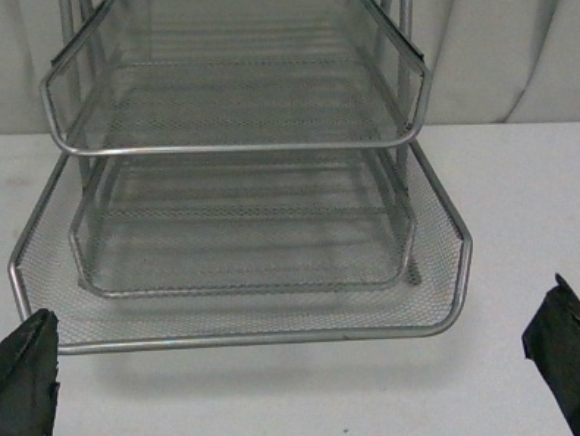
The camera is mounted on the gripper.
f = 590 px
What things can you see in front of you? I can see a tiered metal mesh tray rack on a white surface, a pale curtain-like backdrop, and two dark gripper fingers at the edges.
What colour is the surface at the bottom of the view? The surface is white.
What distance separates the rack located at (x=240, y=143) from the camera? 38.4 cm
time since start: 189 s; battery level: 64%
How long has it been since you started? It has been 189 seconds since the start.
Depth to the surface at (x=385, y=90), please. 48.6 cm
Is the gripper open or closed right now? It looks open.
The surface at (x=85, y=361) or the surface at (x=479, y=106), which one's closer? the surface at (x=85, y=361)
